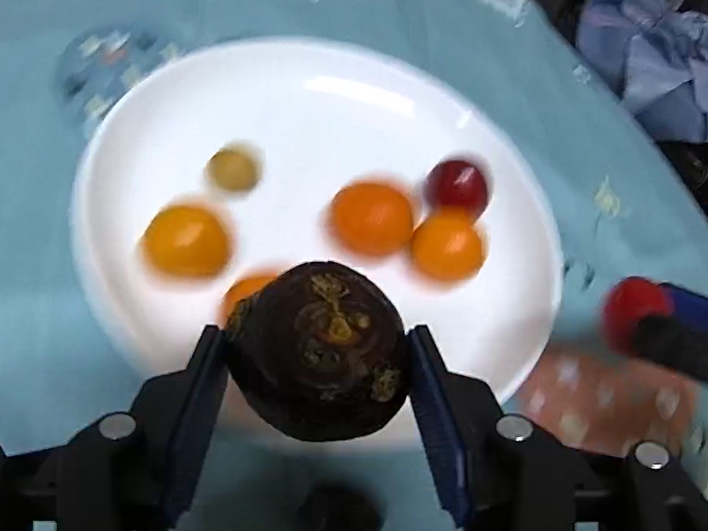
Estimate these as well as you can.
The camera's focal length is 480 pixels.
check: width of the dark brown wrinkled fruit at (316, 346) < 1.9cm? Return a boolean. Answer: False
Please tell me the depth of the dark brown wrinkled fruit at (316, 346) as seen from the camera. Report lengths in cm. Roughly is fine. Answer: 10cm.
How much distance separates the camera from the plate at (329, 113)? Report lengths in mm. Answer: 303mm.
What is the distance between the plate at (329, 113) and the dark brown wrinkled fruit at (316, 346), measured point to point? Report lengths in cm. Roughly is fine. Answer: 22cm.
